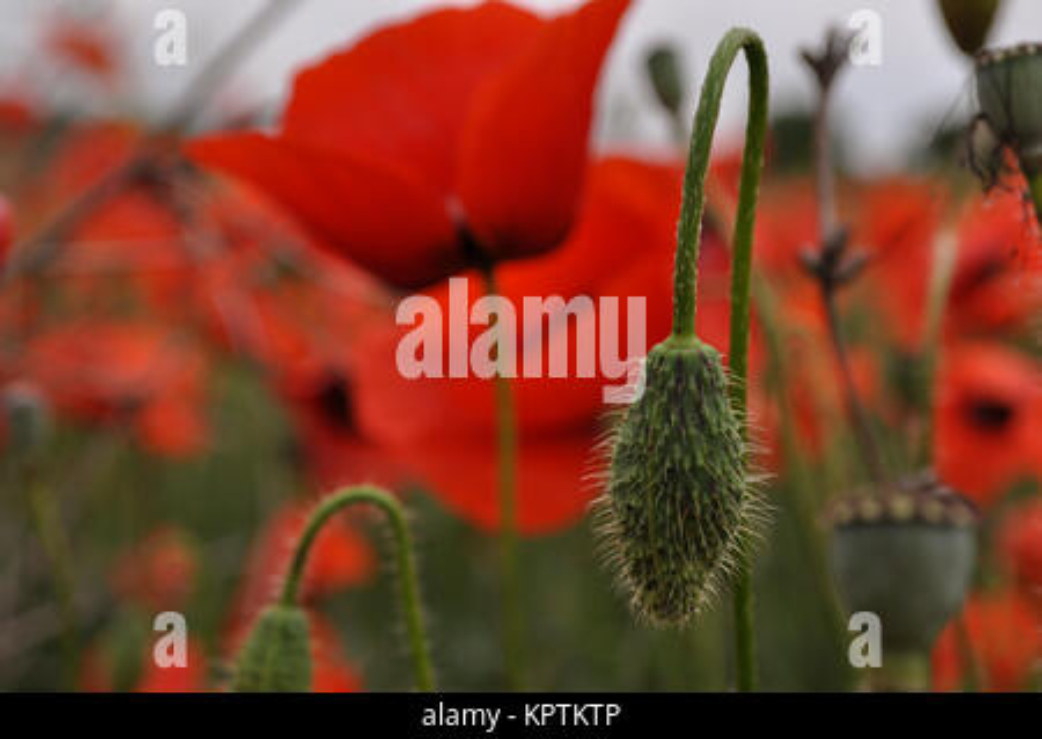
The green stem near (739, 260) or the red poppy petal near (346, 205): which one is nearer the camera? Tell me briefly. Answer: the green stem
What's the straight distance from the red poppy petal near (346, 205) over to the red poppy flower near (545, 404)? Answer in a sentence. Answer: The distance is about 0.038 meters.
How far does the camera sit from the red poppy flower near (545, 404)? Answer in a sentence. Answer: That's 0.268 meters.
